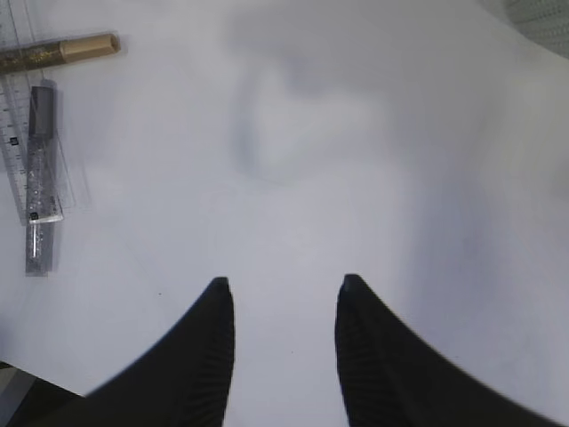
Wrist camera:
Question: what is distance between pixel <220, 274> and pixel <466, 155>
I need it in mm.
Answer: 181 millimetres

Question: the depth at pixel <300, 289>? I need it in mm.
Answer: 303 millimetres

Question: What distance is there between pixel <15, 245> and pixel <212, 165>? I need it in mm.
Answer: 156 millimetres

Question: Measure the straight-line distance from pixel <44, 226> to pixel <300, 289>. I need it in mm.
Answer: 181 millimetres

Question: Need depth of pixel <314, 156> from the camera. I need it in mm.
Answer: 284 millimetres

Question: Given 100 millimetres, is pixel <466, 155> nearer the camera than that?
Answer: no

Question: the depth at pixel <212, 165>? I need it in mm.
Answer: 292 millimetres

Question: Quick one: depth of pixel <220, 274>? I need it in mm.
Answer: 306 millimetres

